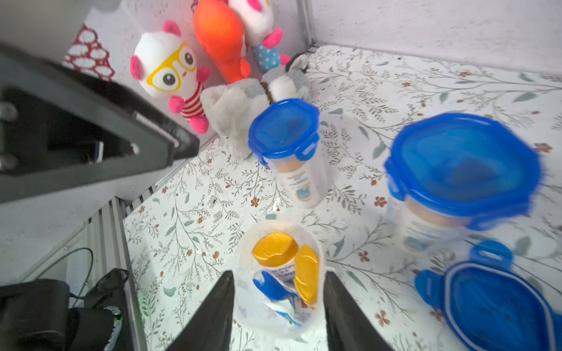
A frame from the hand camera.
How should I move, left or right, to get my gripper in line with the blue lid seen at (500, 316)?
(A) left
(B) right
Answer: B
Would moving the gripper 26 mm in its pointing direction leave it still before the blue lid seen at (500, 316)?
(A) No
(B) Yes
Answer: B
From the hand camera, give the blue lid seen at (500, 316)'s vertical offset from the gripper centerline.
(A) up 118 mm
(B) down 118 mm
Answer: B
